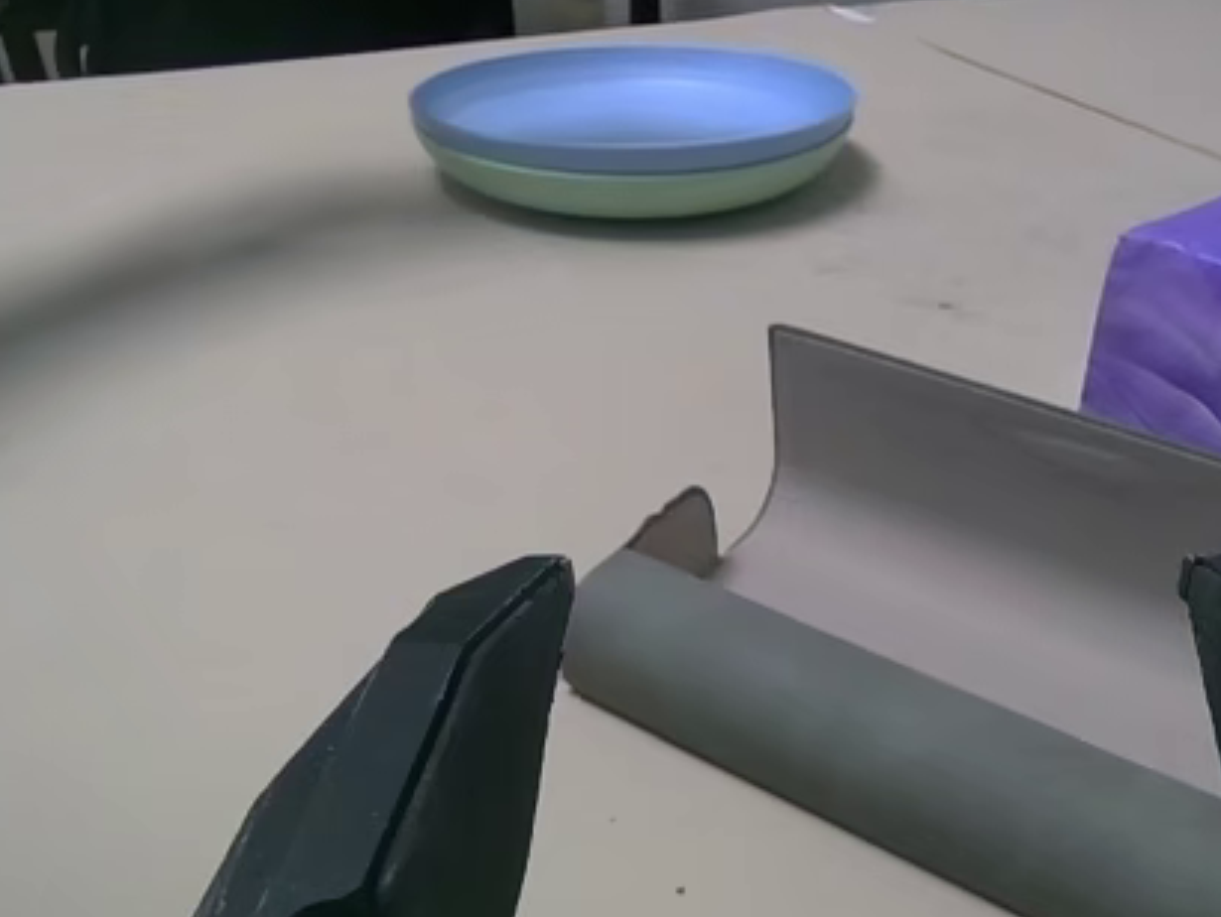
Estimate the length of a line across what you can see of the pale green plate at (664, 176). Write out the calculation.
Physical size ~ 14.7 cm
Opposite edges: (454, 179), (820, 174)
Size in the image = sqrt((820 - 454)**2 + (179 - 174)**2) = 366 px
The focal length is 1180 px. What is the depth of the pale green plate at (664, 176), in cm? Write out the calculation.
Depth = focal length * physical size / size in the image = 1180 * 14.7 / 366 = 47.4 cm
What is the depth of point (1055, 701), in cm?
24.9
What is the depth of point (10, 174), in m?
0.489
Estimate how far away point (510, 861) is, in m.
0.105
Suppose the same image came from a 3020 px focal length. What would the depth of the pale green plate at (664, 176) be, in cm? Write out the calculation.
Depth = focal length * physical size / size in the image = 3020 * 14.7 / 366 = 121.3 cm
